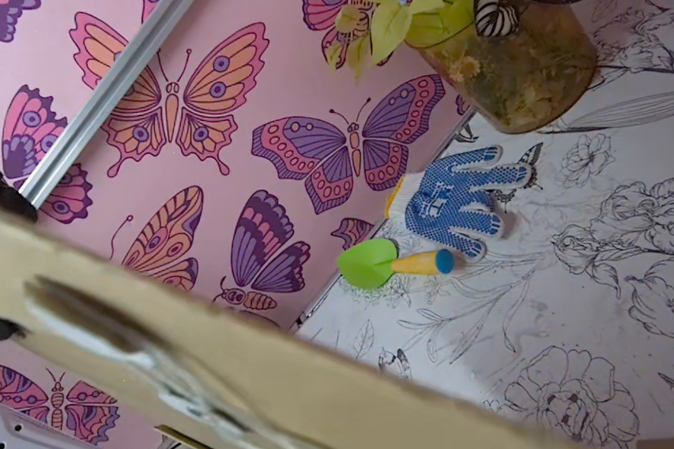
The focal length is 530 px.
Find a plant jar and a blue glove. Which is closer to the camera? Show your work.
Plant jar: pixel (522, 74), depth ≈ 59.1 cm
Blue glove: pixel (443, 203), depth ≈ 67.4 cm
Depths: 59.1 < 67.4
Closer: plant jar
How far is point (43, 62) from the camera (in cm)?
65.1
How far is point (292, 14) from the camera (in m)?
0.71
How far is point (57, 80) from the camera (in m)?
0.66
